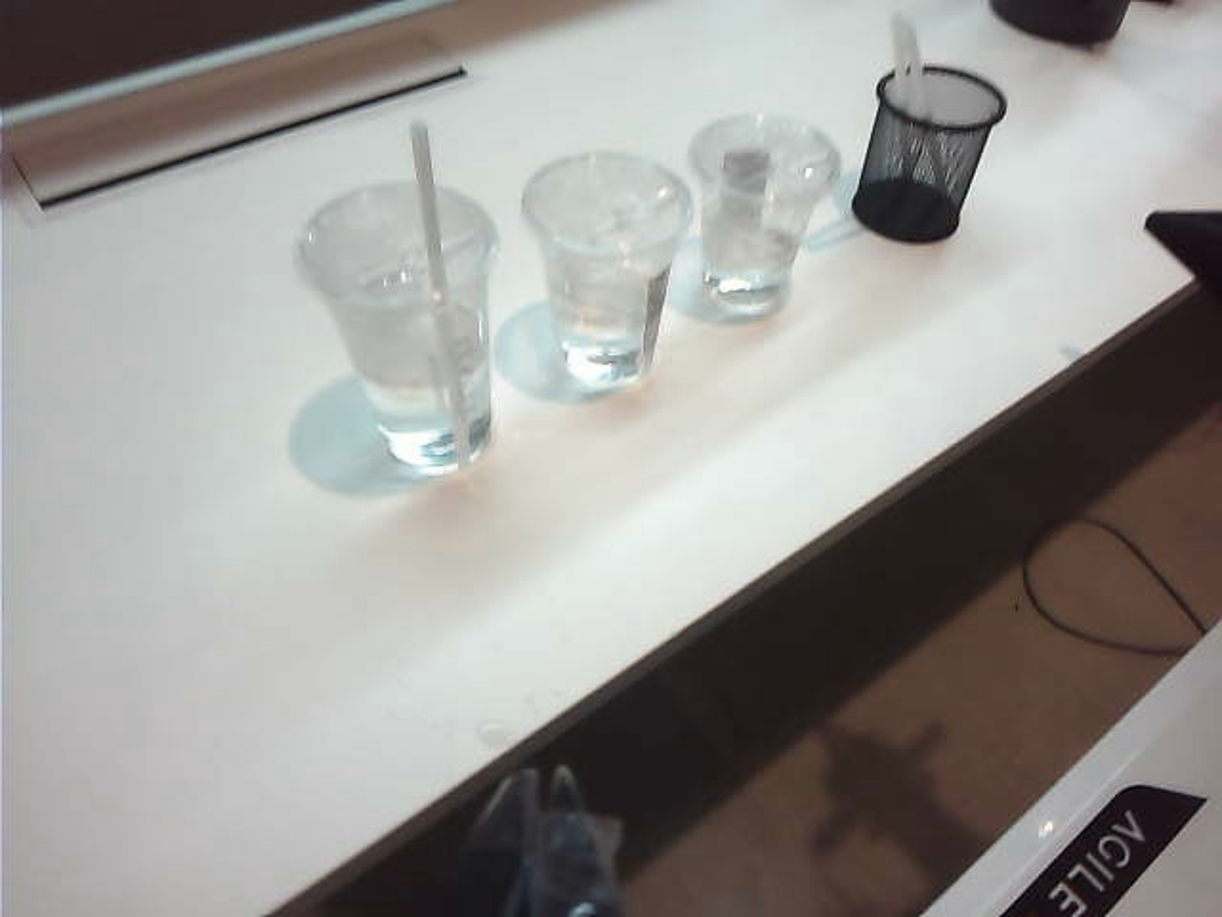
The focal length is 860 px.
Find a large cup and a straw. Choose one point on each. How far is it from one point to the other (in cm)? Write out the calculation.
Large cup: at (417, 348), depth ≈ 43.0 cm
Straw: at (443, 310), depth ≈ 41.8 cm
Difference across the image ≈ 2.3 cm
Depth difference = 43.0 − 41.8 = 1.2 cm
Distance = √(difference across the image² + depth difference²) = √(2.3² + 1.2²) = 2.6 cm
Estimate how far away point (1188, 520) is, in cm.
137.0
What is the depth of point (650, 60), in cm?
84.1
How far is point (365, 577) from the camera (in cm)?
47.0
